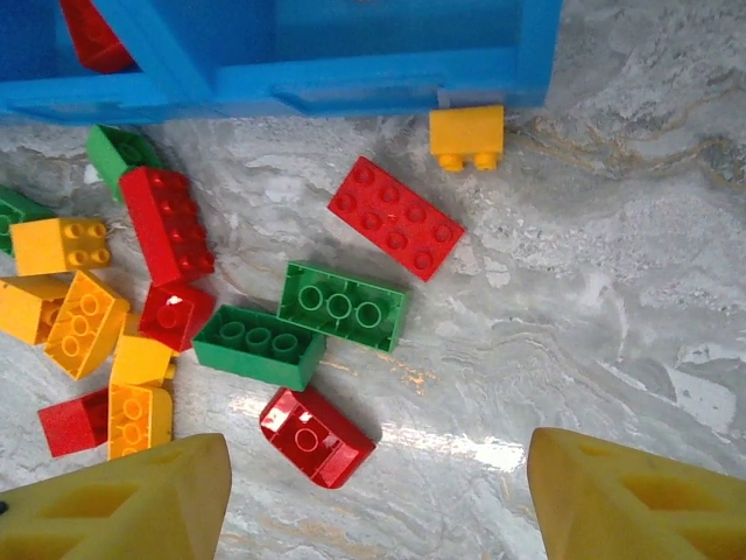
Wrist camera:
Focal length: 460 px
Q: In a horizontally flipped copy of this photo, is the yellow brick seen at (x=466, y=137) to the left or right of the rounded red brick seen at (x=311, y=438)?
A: Left.
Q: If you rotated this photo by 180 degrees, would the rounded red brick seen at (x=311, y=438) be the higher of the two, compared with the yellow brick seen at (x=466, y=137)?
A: Yes.
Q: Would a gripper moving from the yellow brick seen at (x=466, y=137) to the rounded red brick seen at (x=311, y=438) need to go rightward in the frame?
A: No.
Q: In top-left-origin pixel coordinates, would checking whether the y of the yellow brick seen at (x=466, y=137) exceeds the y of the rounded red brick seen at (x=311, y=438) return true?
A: No.
